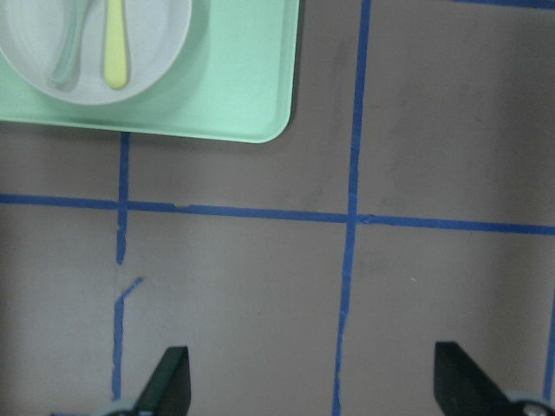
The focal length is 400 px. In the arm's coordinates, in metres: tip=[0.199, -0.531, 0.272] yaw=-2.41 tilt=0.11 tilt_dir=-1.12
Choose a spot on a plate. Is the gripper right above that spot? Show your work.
Plate: at (31, 23)
Spot straight below the gripper: (285, 262)
Error right in the image ≈ -0.253 m
Error up in the image ≈ 0.253 m
Image right, in the arm's axes = (cos(yaw), sin(yaw)) = (cos(-2.41), sin(-2.41)) = (-0.744, -0.668)
Image up, in the arm's axes = (-sin(yaw), cos(yaw)) = (0.668, -0.744)
Move = error right × image right + error up × image up = -0.253 × (-0.744, -0.668) + 0.253 × (0.668, -0.744) = (0.357, -0.019) m
New position = tip + move = (0.199, -0.531) + (0.357, -0.019) = (0.556, -0.550) m
Distance to move = √(0.357² + (-0.019)²) = 0.358 m
Lined up (within 0.02 m)? 0.358 ≥ 0.02, so no
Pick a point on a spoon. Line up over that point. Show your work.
Spoon: at (116, 65)
Spot straight below the gripper: (285, 262)
Error right in the image ≈ -0.168 m
Error up in the image ≈ 0.209 m
Image right, in the arm's axes = (cos(yaw), sin(yaw)) = (cos(-2.41), sin(-2.41)) = (-0.744, -0.668)
Image up, in the arm's axes = (-sin(yaw), cos(yaw)) = (0.668, -0.744)
Move = error right × image right + error up × image up = -0.168 × (-0.744, -0.668) + 0.209 × (0.668, -0.744) = (0.265, -0.043) m
New position = tip + move = (0.199, -0.531) + (0.265, -0.043) = (0.464, -0.574) m
Distance to move = √(0.265² + (-0.043)²) = 0.268 m
Lined up to begin with (within 0.02 m)? 0.268 ≥ 0.02, so no
